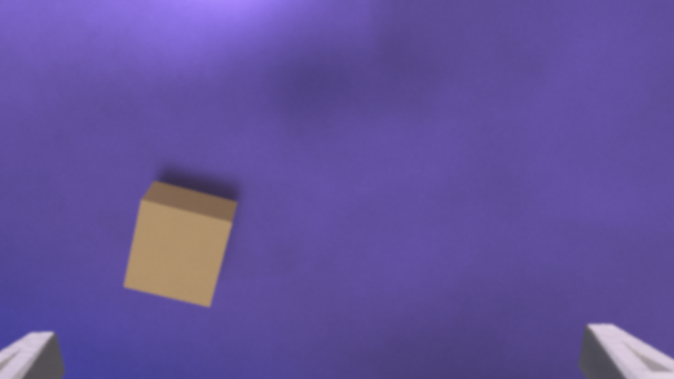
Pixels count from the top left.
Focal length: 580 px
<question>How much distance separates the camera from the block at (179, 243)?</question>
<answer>20.3 cm</answer>
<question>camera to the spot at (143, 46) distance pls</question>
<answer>19.4 cm</answer>
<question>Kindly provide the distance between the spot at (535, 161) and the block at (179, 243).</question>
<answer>13.3 cm</answer>
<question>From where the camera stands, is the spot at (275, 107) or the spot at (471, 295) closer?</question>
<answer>the spot at (275, 107)</answer>
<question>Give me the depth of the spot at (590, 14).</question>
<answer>19.9 cm</answer>
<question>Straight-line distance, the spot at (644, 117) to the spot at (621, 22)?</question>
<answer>3.6 cm</answer>
